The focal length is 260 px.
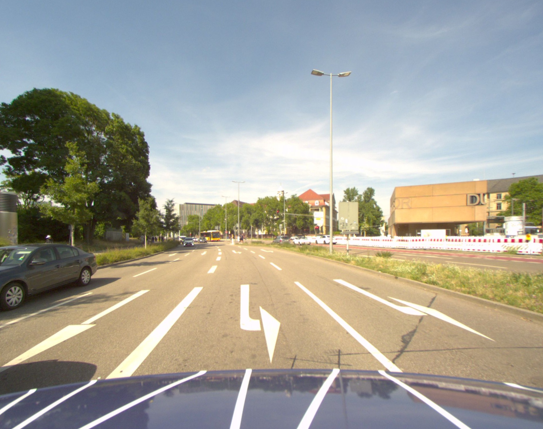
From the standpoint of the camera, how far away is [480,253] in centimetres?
1953

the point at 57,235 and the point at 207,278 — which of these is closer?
the point at 207,278

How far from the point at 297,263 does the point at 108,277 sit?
938cm

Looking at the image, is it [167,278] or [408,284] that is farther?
[167,278]

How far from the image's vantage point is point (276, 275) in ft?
33.8

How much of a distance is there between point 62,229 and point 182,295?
133 ft

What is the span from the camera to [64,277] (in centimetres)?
676

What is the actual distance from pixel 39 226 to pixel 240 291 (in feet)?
137

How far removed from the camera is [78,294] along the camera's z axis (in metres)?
7.19

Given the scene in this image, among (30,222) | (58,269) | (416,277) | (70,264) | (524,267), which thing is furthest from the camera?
(30,222)

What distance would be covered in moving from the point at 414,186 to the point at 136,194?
36.8 metres

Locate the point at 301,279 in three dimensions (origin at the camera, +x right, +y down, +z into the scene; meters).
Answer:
(1.06, 2.38, 9.39)

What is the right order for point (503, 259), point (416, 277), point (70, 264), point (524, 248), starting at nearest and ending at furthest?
1. point (70, 264)
2. point (416, 277)
3. point (503, 259)
4. point (524, 248)

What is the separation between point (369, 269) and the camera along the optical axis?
1037cm

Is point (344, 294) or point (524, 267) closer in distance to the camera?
point (344, 294)

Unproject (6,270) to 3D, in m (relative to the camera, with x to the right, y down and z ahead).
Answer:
(-7.48, 1.55, 6.49)

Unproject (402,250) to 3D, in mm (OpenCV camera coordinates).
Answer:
(11990, 3501, 25004)

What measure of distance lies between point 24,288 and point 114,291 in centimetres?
244

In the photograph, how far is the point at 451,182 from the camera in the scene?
110 feet

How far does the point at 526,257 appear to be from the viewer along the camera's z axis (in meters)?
16.4

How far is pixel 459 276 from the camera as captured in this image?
8.79 m

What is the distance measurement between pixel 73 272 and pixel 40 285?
138 cm

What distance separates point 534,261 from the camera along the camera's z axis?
15043 millimetres
